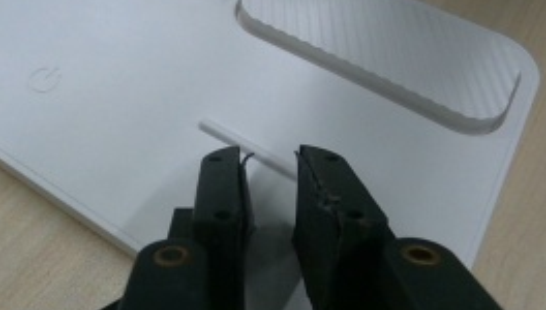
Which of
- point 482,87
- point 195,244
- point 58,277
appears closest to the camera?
point 195,244

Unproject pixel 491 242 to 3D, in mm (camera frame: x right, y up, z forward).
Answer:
(61, -25, 131)

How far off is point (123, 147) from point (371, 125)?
2.72 inches

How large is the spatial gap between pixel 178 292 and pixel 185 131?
2.68 inches

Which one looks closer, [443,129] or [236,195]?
[236,195]

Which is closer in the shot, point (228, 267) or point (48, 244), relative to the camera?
point (228, 267)

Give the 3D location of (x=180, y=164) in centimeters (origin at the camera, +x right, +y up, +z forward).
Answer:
(-2.5, -0.2, 11.7)

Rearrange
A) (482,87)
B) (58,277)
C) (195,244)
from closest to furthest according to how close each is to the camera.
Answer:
(195,244) → (58,277) → (482,87)

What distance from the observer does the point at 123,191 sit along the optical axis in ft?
0.367

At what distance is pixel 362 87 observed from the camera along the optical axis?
134 millimetres

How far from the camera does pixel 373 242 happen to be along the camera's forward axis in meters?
0.073

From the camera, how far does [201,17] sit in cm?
14.4

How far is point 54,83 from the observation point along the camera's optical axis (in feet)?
0.413

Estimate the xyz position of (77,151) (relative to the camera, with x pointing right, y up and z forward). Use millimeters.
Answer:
(-53, 1, 116)

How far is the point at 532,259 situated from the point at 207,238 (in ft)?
0.332

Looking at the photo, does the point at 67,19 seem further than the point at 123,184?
Yes

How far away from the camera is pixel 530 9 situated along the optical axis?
189mm

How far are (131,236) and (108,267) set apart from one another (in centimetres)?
1.5

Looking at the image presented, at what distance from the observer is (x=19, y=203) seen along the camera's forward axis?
0.393 ft

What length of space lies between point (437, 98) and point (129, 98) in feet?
0.286

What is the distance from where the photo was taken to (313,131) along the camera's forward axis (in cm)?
12.6

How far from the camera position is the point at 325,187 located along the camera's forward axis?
82 millimetres
